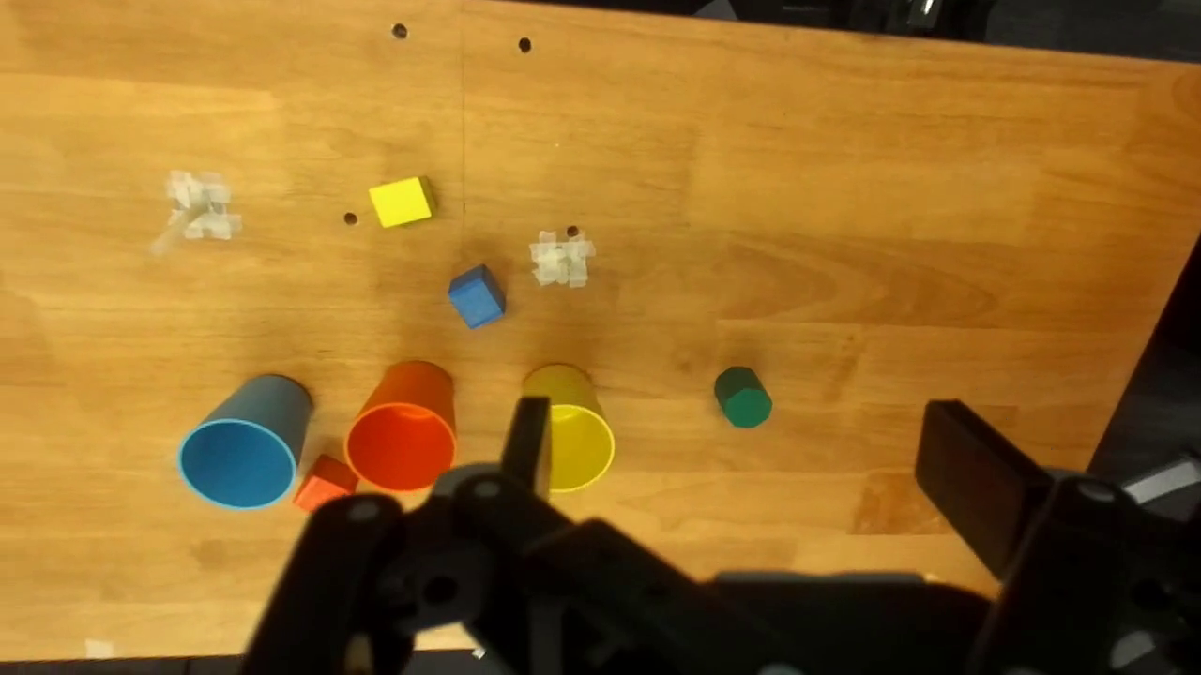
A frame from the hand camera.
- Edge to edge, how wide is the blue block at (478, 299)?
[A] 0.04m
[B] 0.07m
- [A] 0.04m
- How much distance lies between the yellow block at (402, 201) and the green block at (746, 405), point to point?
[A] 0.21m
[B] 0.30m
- [B] 0.30m
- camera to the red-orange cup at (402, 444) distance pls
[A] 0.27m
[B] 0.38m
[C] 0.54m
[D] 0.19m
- [C] 0.54m
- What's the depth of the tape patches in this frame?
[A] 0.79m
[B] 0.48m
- [B] 0.48m
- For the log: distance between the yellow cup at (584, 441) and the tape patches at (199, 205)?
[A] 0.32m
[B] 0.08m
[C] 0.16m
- [A] 0.32m
